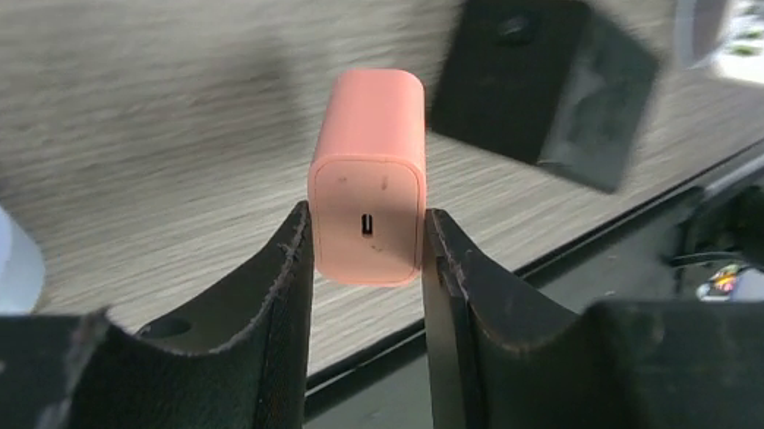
| gripper opening for the pink charger plug | 0.026 m |
| max dimension of the pink charger plug | 0.059 m |
| camera-to-black cube adapter distance | 0.191 m |
